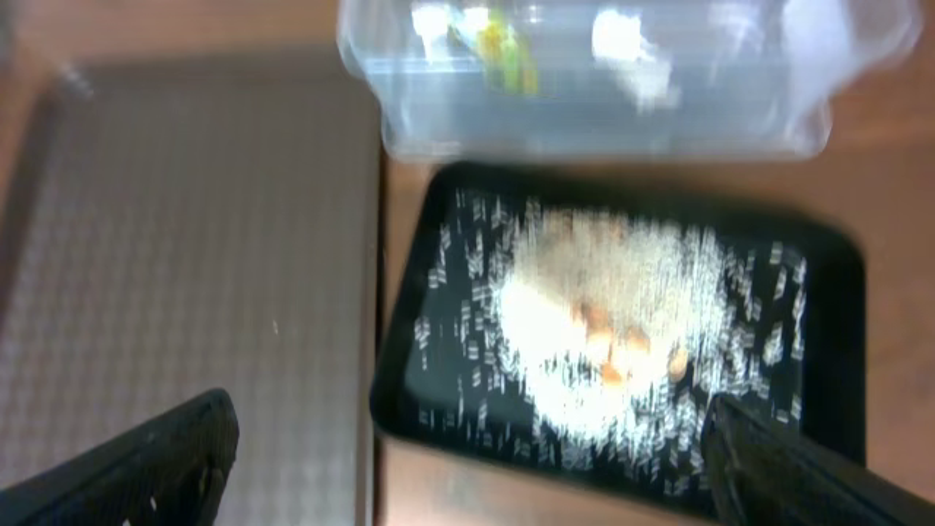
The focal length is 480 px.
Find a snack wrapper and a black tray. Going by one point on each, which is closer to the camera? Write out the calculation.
Snack wrapper: at (497, 35), depth ≈ 38.1 cm
Black tray: at (424, 351), depth ≈ 32.1 cm
Comparison: 32.1 < 38.1
Closer: black tray
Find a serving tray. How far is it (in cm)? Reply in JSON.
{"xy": [190, 250], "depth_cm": 35.7}
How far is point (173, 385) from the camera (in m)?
0.328
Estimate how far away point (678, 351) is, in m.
0.306
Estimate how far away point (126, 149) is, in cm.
38.7
